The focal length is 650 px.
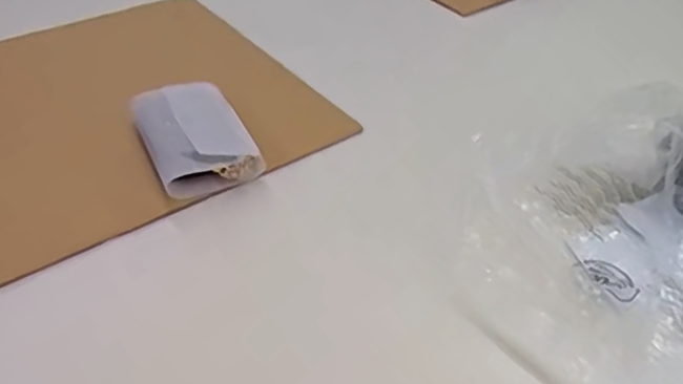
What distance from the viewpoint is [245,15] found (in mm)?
1110

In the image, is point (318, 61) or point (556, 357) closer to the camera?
point (556, 357)

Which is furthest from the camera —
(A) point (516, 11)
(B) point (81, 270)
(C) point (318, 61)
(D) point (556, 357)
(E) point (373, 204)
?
(C) point (318, 61)

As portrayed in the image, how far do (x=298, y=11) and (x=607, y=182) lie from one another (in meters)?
0.611

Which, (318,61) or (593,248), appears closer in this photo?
(593,248)

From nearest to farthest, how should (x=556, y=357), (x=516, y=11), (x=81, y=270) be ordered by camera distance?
(x=556, y=357)
(x=81, y=270)
(x=516, y=11)

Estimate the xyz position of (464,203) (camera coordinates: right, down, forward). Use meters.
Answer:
(0.110, 0.010, 0.576)

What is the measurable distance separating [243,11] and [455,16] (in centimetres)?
38.3

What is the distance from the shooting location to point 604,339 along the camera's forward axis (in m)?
0.461

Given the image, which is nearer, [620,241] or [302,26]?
[620,241]

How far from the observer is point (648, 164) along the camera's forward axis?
60.9 centimetres

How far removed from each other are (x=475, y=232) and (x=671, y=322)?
0.162 m

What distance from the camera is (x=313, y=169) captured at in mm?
601

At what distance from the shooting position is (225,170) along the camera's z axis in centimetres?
57.8

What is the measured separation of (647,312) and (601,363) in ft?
0.186

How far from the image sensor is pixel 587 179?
2.018ft

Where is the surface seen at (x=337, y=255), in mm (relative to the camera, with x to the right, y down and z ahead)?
(-3, 54, 554)

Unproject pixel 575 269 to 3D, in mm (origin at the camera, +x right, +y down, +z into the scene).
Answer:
(185, 61, 513)

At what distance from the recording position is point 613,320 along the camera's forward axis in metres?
0.471

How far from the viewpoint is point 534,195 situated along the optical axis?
0.592m

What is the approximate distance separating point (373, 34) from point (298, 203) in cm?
50.2

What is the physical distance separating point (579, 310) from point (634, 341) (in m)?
0.042

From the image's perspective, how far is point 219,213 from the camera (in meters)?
0.572
